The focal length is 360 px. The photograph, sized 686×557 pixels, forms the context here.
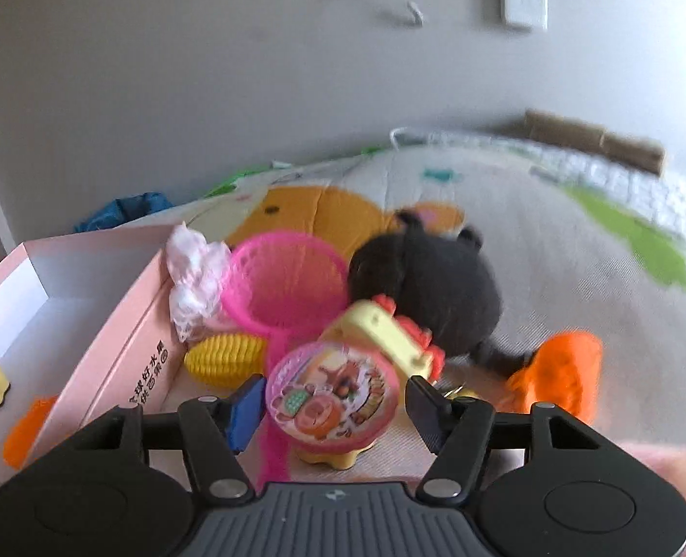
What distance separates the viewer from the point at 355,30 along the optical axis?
72.8cm

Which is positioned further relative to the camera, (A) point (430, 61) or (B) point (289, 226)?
(A) point (430, 61)

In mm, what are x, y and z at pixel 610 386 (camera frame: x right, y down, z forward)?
(143, 56, 147)

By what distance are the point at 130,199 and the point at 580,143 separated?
121.5 centimetres

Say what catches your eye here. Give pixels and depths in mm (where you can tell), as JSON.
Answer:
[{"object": "pink sieve handle", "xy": [277, 435]}, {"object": "pink-lidded cup toy", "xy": [333, 398], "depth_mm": 101}]

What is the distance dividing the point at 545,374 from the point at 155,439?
0.504ft

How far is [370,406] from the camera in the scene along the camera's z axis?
0.329 ft

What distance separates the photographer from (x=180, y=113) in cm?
83.2

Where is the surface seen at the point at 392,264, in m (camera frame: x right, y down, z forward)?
(0.021, -0.006, 0.150)

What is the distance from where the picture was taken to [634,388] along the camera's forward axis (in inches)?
5.58

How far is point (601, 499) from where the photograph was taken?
0.040 m

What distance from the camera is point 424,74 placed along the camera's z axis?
30.89 inches

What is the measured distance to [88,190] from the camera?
929 mm

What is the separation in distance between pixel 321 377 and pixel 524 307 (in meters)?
0.151

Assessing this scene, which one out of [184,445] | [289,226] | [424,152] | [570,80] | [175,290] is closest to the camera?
[184,445]

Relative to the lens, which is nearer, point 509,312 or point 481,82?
point 509,312

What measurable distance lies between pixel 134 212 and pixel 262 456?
3.245ft

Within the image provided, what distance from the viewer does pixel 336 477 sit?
0.132m
